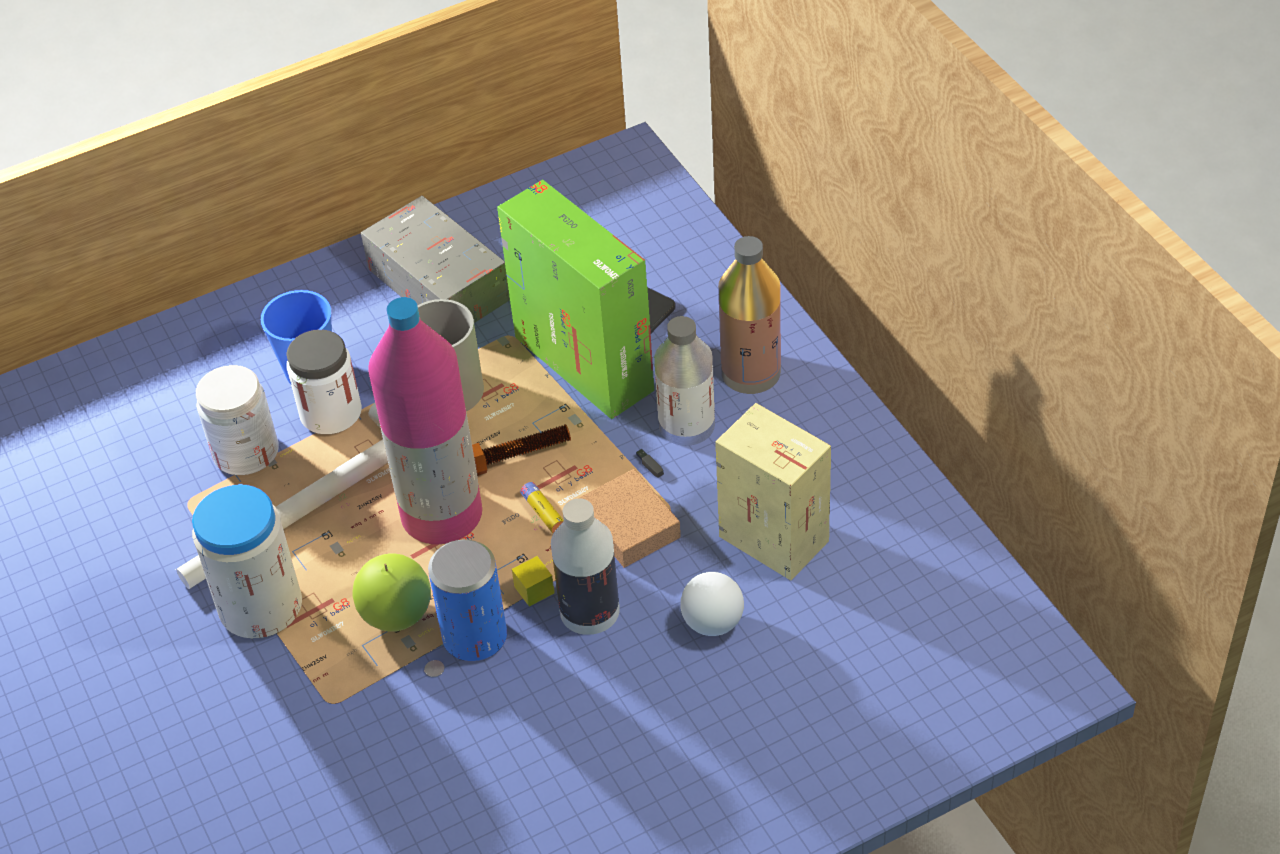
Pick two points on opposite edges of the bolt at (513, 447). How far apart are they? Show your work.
Physical size ≈ 10.7 cm
Endpoints: (475, 460), (568, 429)
Size in the image = sqrt((568 - 475)^2 + (460 - 429)^2) = 98 px
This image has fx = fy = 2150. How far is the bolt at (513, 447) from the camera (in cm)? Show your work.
Depth = focal length * physical size / size in the image = 2150 * 10.7 / 98 = 234.7 cm
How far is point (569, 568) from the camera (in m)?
2.105
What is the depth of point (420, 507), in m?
2.226
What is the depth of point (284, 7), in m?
4.112
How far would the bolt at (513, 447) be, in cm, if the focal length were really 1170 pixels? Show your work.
Depth = focal length * physical size / size in the image = 1170 * 10.7 / 98 = 127.7 cm
